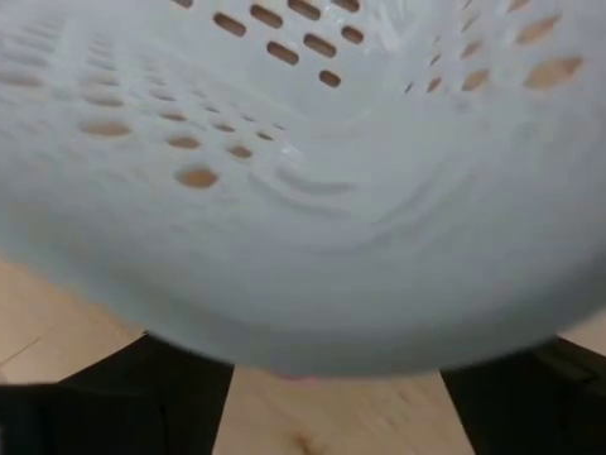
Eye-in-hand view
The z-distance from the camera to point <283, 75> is four inches.
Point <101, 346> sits five inches from the camera.
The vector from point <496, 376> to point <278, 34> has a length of three inches.
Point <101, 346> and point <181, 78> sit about three inches from each other.
